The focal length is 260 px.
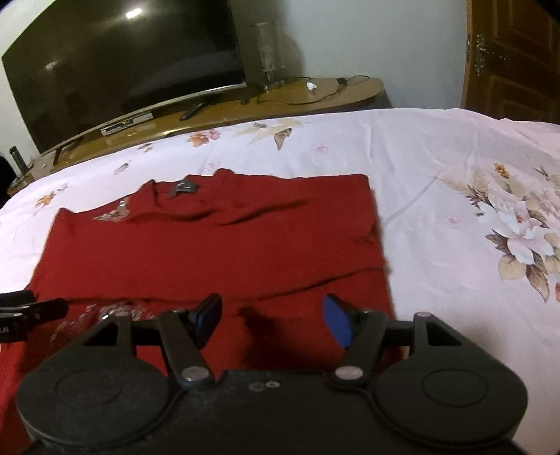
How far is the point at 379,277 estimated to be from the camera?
181mm

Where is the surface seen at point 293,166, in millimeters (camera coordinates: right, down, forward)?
(26, -90, 325)

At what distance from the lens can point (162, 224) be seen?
0.829ft

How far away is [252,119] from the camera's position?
27.16 inches

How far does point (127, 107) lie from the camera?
815 mm

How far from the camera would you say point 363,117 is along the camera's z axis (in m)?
0.40

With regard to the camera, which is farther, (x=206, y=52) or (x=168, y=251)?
(x=206, y=52)

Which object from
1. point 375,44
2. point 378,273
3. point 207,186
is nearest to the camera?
point 378,273

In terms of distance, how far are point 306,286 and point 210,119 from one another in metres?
0.72

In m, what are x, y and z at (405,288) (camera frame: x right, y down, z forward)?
(0.106, 0.042, 0.185)

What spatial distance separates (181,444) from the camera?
34 millimetres

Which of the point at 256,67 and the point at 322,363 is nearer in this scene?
the point at 322,363

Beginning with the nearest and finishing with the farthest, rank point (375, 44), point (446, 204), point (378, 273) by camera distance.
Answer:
1. point (378, 273)
2. point (446, 204)
3. point (375, 44)

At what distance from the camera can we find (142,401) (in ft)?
0.14

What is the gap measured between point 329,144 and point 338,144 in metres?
0.01

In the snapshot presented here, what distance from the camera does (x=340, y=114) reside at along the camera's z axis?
0.42m

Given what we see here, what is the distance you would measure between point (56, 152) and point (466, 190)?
155.7 cm

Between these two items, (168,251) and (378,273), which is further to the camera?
(168,251)

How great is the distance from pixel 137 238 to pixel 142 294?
0.08 metres

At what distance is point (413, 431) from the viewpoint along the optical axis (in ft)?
0.11

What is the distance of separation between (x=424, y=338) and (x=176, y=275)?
186 mm

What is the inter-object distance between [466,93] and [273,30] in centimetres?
84.7

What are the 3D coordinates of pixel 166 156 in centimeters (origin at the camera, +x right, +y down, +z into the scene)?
(-18.3, -13.6, 40.6)
